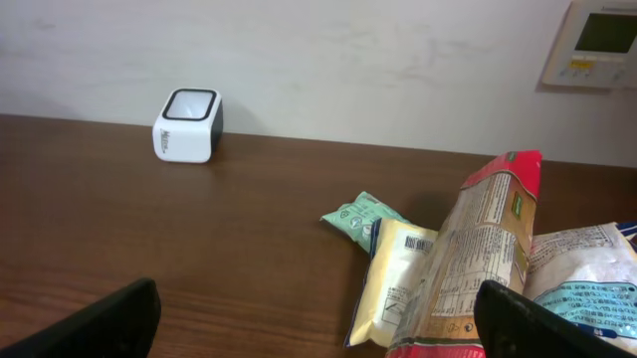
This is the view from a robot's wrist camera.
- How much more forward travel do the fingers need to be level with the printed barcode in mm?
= 179
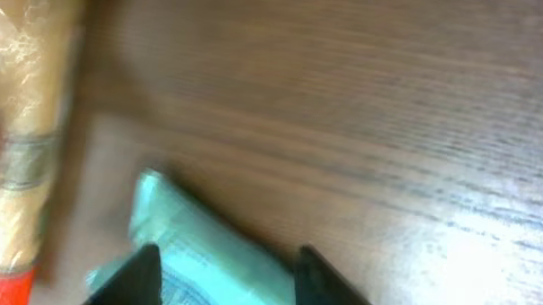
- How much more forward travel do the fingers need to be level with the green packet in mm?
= 54
